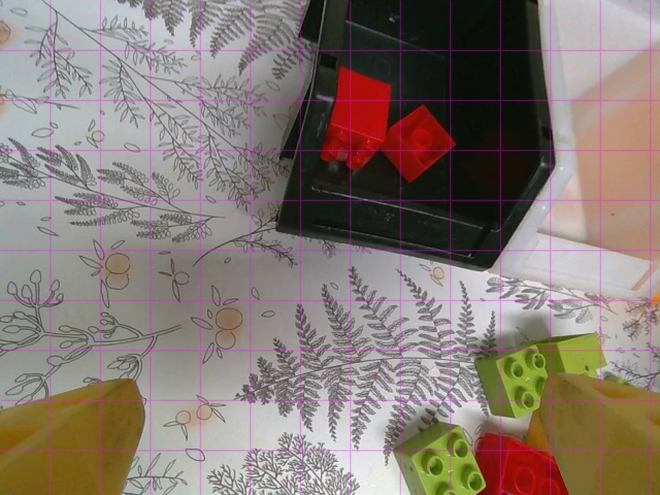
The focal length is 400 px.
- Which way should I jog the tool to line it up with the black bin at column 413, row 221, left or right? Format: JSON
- {"value": "right"}
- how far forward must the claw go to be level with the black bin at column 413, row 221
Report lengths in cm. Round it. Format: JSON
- {"value_cm": 12}
